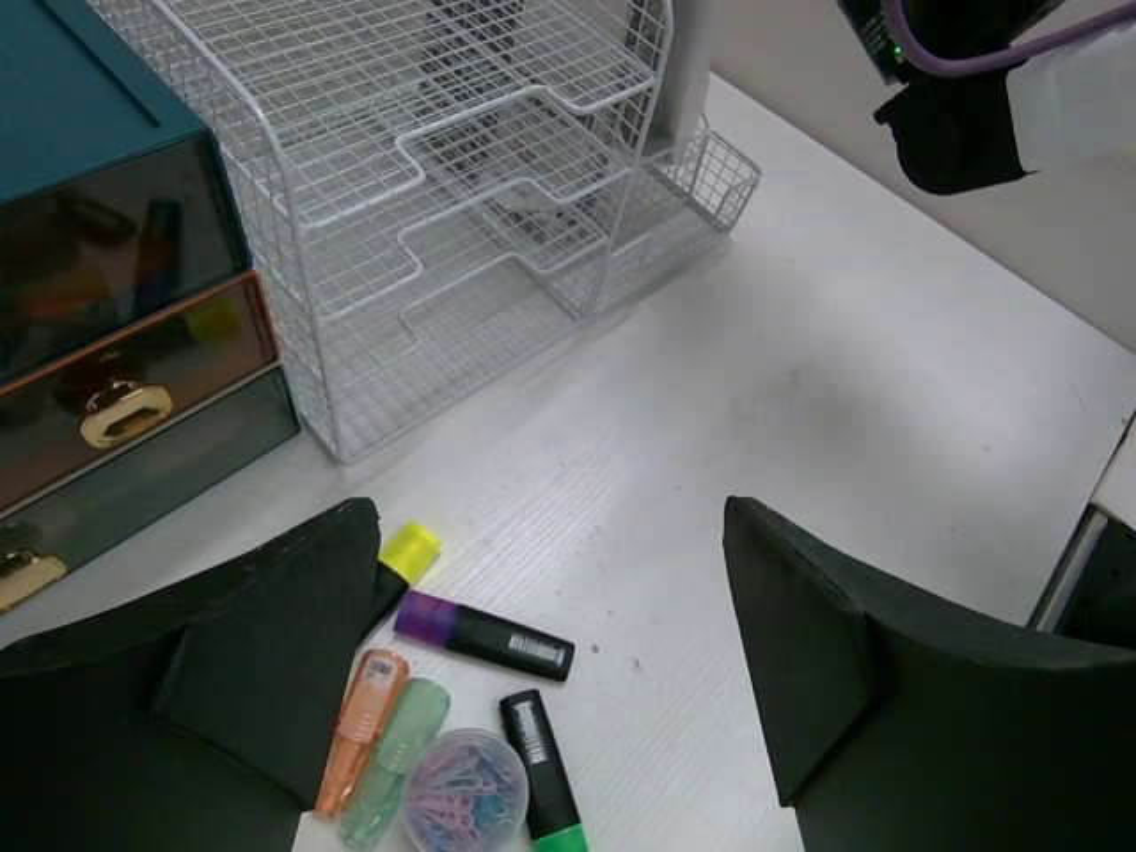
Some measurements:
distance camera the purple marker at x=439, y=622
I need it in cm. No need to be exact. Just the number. 40
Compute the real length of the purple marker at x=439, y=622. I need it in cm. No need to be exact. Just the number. 10
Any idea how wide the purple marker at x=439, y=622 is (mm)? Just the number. 25
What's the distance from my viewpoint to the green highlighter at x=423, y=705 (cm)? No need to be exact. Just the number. 38
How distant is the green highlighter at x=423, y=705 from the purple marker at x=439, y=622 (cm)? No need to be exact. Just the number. 5
